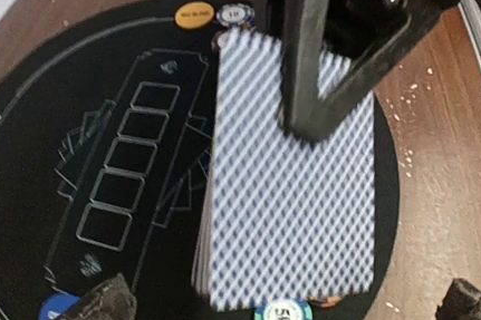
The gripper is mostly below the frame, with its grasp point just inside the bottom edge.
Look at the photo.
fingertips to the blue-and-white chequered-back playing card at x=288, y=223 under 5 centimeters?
yes

